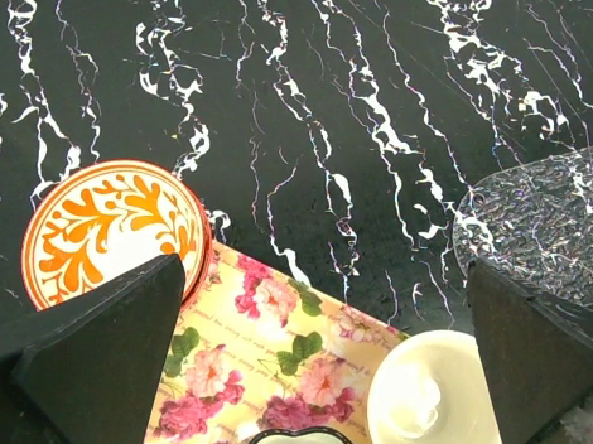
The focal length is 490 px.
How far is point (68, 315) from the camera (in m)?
0.093
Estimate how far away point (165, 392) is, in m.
0.343
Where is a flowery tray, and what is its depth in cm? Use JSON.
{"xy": [269, 352], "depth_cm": 35.2}
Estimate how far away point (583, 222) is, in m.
0.385
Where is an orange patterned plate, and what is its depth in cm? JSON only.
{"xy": [120, 213], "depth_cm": 35.1}
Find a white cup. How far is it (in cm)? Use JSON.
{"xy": [434, 434], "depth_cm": 28.8}
